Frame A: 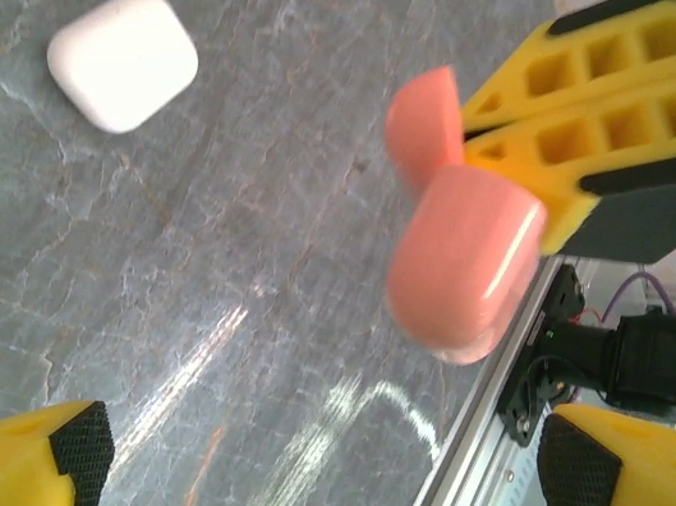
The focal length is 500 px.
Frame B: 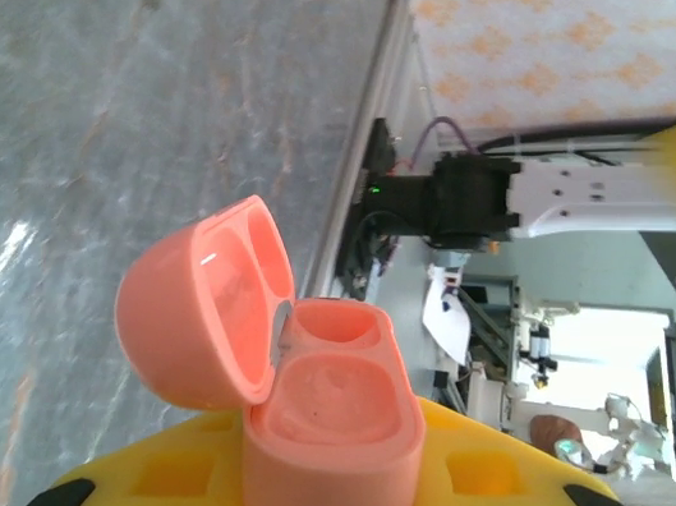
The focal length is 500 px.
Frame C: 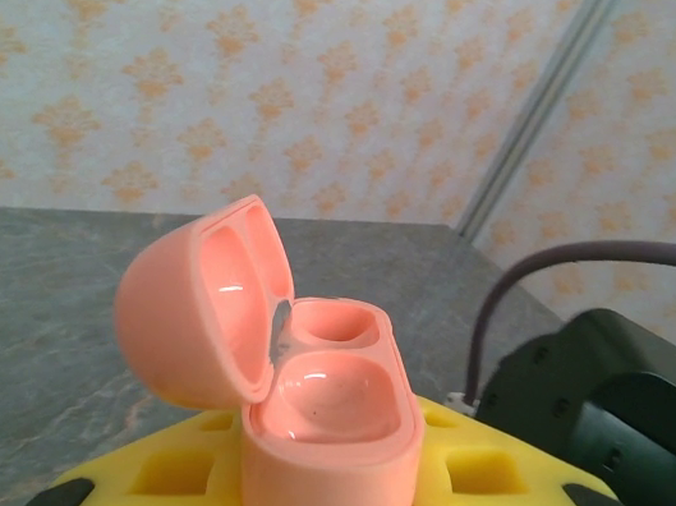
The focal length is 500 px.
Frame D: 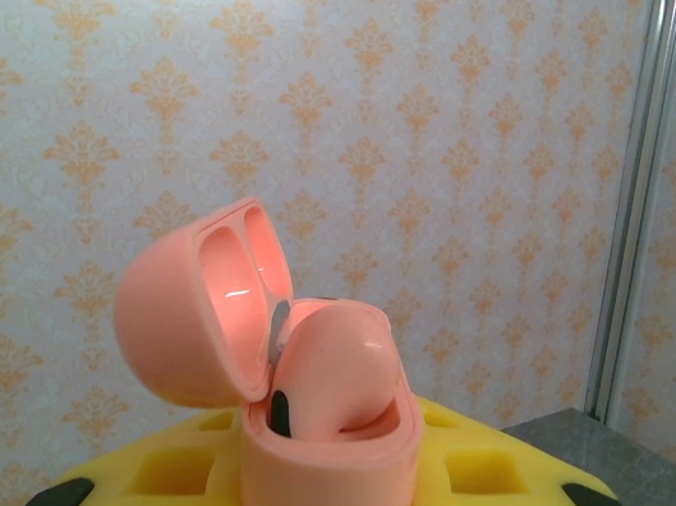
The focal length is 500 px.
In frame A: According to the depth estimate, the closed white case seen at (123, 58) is 20 centimeters from the camera.
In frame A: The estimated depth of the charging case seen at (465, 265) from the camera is 8 centimeters.
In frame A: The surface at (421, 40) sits 37 centimeters from the camera.
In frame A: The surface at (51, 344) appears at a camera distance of 20 centimeters.
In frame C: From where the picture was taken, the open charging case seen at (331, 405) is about 7 centimeters away.
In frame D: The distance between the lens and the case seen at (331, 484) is 5 centimeters.
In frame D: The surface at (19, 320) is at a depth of 43 centimeters.
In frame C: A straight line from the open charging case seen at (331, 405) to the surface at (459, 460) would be 2 centimeters long.
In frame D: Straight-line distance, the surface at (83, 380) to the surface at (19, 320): 8 centimeters.
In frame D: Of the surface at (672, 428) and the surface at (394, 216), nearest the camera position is the surface at (394, 216).
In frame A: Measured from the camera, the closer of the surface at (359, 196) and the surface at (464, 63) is the surface at (359, 196).
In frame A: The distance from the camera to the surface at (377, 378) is 35 centimeters.
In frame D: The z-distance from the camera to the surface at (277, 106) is 50 centimeters.
